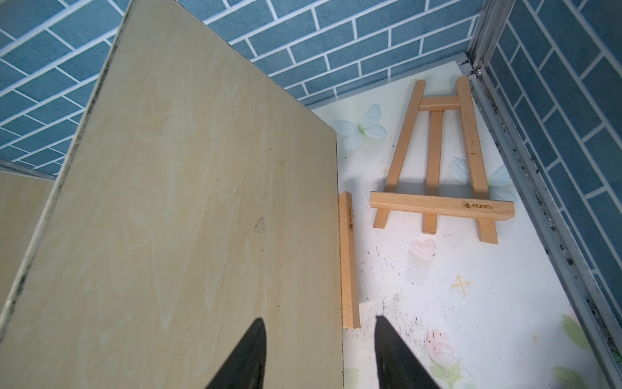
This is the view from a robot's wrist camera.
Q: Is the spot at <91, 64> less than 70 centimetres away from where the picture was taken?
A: yes
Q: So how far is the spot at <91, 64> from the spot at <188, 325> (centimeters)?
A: 51.4 centimetres
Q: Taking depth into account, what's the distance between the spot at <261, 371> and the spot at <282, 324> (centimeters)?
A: 15.9 centimetres
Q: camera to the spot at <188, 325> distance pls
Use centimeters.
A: 16.6 centimetres
